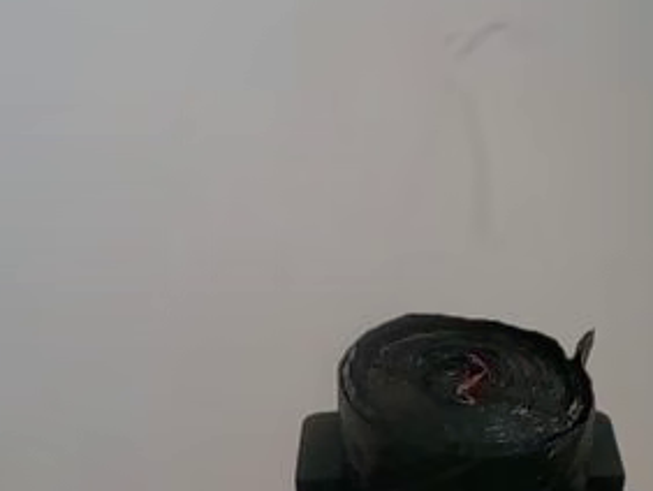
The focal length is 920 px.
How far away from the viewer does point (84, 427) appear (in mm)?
434

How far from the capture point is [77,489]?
0.427 m

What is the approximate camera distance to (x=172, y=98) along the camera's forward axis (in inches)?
19.16

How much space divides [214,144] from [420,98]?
16.4cm

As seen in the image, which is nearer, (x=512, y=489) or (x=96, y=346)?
(x=512, y=489)

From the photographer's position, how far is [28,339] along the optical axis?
42.4 centimetres

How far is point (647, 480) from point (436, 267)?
0.296 metres

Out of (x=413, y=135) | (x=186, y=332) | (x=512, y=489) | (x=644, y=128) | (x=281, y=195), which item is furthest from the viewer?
(x=644, y=128)

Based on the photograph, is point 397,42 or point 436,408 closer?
point 436,408

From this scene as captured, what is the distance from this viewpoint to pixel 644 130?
770 millimetres

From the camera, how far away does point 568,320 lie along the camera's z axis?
678 millimetres

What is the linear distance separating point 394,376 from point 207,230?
1.119ft

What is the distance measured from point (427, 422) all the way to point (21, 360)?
0.312 m

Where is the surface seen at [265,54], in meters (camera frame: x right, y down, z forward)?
(-0.032, -0.104, 0.529)

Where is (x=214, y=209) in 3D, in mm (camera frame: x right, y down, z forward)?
(-57, -18, 494)

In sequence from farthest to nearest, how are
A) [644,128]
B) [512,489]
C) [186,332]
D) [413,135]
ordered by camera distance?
[644,128], [413,135], [186,332], [512,489]

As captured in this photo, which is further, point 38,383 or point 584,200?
point 584,200

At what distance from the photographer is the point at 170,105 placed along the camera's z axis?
48.5cm

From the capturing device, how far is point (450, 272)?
0.603m

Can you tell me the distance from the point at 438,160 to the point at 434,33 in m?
0.084

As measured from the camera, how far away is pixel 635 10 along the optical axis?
30.62 inches

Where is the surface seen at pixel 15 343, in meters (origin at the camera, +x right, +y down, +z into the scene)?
(-0.136, 0.044, 0.420)

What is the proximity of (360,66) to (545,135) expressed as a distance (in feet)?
0.597
